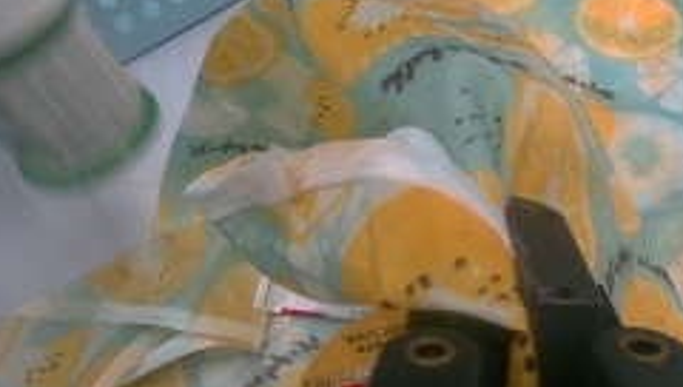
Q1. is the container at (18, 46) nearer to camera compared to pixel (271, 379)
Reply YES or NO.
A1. YES

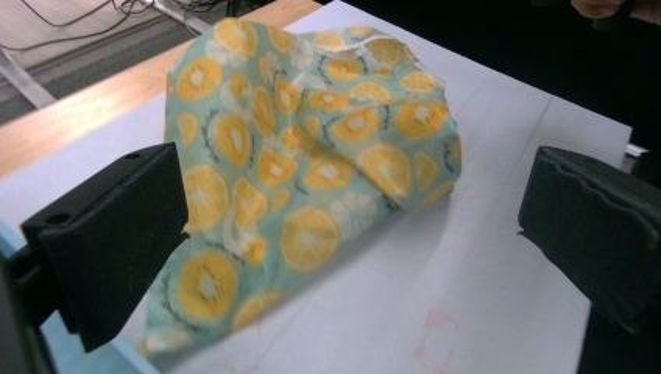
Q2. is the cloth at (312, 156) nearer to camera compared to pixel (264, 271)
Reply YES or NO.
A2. NO

